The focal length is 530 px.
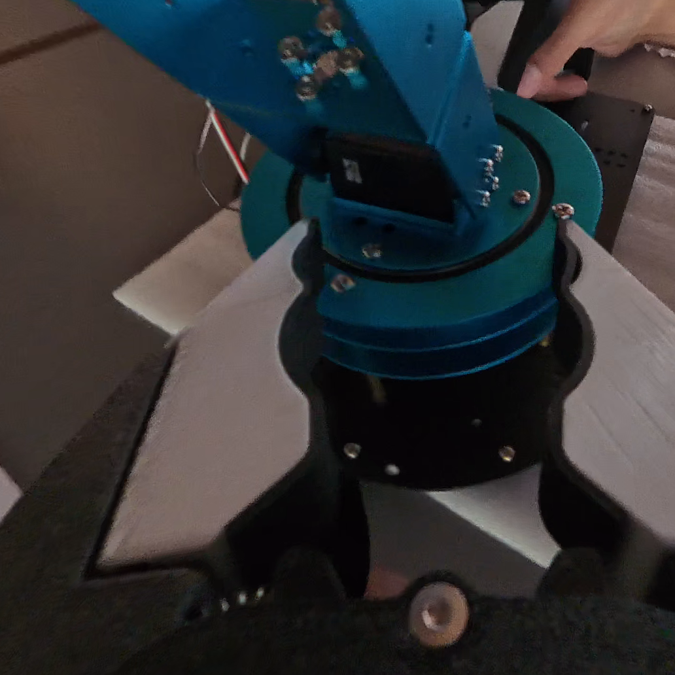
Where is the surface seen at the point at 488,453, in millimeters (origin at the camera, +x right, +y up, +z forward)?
(56, -41, 188)

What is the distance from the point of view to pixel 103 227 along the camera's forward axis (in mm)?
308

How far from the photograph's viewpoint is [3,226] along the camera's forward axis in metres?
0.319

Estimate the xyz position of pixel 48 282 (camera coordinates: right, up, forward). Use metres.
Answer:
(-0.134, 0.030, 0.291)

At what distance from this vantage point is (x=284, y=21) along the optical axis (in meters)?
0.109

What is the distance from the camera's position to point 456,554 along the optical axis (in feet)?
0.604

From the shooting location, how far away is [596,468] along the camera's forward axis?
0.219 ft

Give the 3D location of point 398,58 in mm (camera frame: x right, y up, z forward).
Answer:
(10, 44, 78)

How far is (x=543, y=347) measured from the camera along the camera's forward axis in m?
0.206

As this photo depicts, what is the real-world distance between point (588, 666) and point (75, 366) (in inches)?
9.76

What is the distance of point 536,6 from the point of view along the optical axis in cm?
20.4

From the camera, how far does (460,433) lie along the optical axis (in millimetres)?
194

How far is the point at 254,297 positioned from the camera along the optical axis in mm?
107
